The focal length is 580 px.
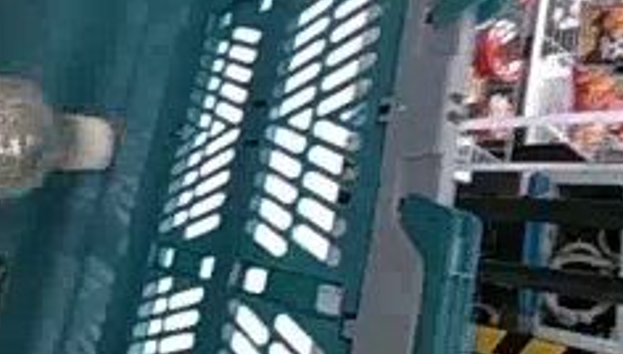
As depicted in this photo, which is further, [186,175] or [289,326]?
[289,326]

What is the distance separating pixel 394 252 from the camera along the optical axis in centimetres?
24.1

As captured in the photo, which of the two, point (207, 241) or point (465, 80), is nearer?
point (465, 80)

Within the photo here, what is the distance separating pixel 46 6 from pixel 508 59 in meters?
1.21

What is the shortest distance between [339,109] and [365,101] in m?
0.02

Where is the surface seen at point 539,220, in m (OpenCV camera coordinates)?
(0.460, 0.085, 1.263)

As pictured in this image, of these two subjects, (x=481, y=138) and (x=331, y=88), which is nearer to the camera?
(x=331, y=88)

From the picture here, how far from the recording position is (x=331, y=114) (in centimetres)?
29.1

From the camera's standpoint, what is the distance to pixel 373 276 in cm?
24.5

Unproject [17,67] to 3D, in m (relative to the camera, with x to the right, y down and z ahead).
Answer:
(-0.192, -0.071, 0.346)

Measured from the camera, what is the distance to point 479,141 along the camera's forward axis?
1.40 m

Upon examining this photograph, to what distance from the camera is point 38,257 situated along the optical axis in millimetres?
357

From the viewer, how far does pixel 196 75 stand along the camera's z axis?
1.355ft

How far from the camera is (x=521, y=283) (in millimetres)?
1574

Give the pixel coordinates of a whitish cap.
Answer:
[85, 141]

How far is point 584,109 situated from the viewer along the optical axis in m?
1.16

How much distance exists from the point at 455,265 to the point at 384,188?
0.04m

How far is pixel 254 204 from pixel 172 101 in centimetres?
13.5
